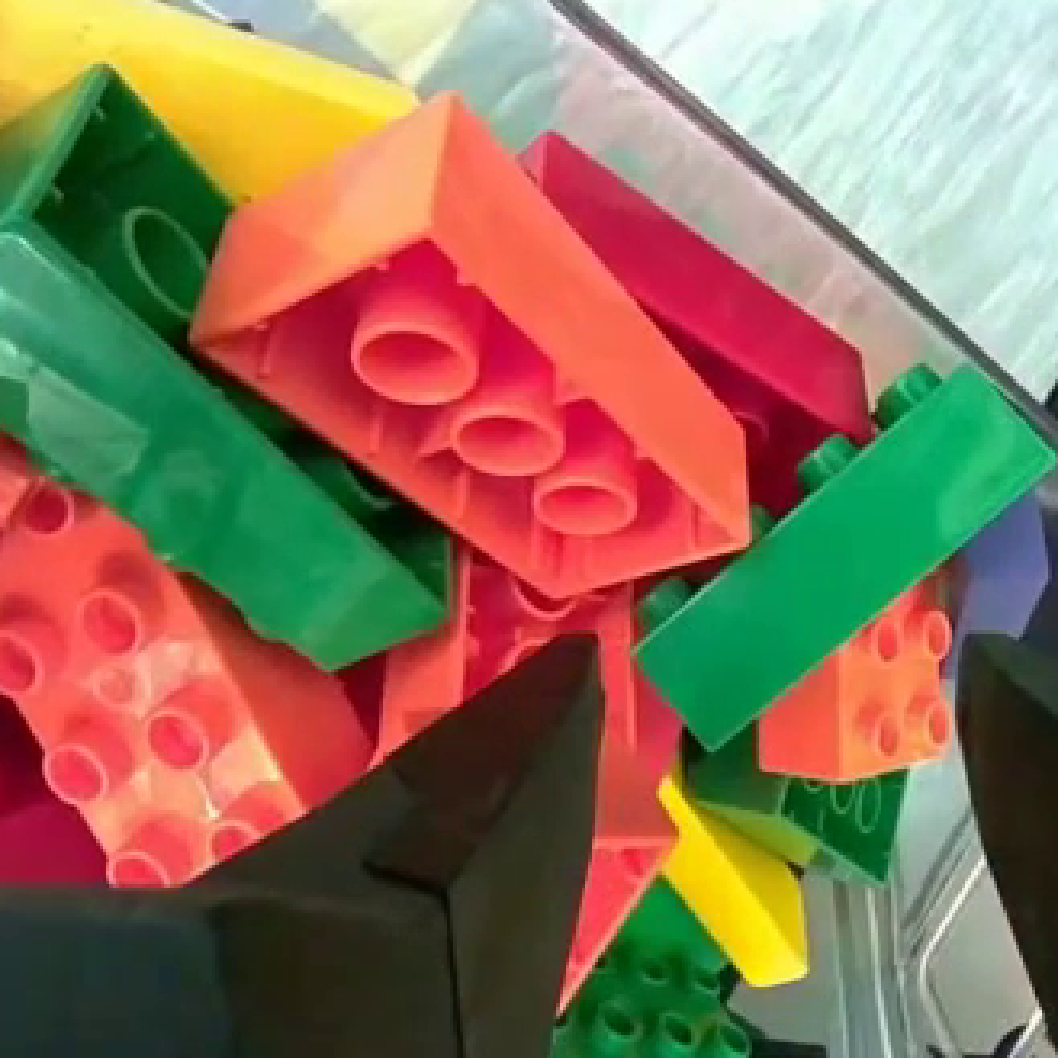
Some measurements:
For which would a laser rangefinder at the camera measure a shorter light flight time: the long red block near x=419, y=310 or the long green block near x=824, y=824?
the long red block
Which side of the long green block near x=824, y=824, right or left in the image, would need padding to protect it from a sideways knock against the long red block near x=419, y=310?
left
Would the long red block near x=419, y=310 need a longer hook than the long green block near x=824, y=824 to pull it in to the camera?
no
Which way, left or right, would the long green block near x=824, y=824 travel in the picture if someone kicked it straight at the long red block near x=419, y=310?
left
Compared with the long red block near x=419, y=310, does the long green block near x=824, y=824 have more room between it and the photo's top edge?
yes
